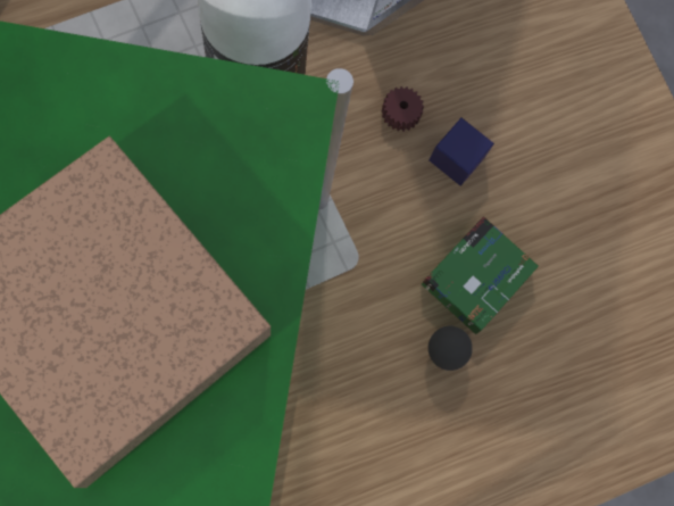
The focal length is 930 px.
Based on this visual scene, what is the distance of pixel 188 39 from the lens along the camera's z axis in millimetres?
904

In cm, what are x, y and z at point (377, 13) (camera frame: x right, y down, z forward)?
(4.0, -23.2, 89.5)

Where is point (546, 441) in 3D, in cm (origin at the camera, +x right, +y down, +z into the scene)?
(18.9, 17.0, 83.5)

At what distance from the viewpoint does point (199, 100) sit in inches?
23.81

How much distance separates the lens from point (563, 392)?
2.778 feet

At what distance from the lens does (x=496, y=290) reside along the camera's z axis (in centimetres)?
83.9

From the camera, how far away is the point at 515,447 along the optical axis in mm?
832

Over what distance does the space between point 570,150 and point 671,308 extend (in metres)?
0.180

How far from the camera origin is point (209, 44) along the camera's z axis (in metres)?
0.742

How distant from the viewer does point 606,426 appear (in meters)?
0.842

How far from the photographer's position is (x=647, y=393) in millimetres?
852
